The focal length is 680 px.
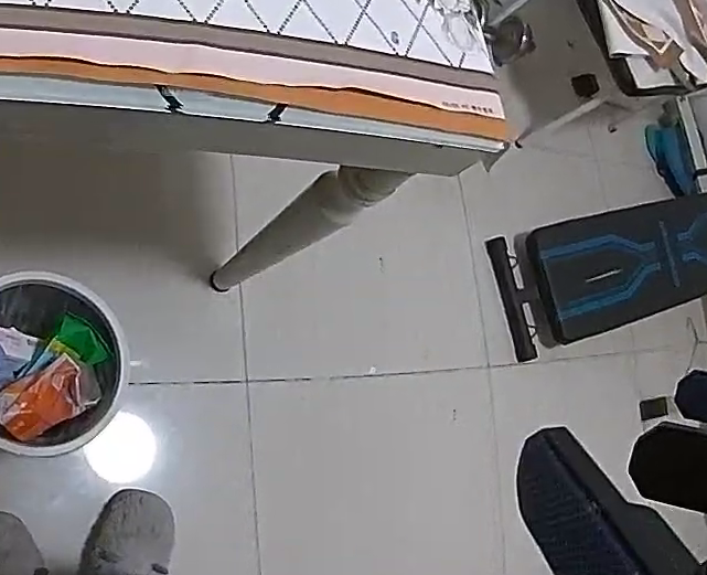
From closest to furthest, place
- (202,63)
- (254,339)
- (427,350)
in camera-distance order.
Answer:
1. (202,63)
2. (254,339)
3. (427,350)

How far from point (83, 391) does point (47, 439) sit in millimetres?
83

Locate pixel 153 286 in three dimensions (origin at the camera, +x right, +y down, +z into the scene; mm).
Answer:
(-358, 0, 1192)

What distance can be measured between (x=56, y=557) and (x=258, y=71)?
2.850 ft

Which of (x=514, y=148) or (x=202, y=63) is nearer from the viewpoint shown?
(x=202, y=63)

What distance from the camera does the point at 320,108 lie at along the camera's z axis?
56.6cm

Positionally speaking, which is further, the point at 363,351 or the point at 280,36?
the point at 363,351

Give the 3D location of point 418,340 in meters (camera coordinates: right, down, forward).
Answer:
(0.142, 0.114, 1.468)

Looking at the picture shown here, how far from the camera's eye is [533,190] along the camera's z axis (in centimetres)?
180.7

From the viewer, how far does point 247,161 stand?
4.436ft

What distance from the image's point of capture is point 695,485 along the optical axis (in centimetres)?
14.4

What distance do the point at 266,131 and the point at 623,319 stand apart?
132.9 cm

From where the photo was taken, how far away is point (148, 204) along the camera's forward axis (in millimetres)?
1222

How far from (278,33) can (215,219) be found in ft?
2.475

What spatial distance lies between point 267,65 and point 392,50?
5.55 inches

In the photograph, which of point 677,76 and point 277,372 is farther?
point 677,76

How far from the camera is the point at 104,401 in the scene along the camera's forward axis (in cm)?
86.2

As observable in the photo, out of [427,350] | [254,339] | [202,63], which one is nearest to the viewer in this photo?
[202,63]

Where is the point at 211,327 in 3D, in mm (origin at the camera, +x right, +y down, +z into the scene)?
(-259, 74, 1232)

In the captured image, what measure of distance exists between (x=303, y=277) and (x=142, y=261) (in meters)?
0.328

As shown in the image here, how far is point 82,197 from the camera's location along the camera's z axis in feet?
3.803

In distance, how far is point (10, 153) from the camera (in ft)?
3.621

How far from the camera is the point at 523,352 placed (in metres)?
1.605
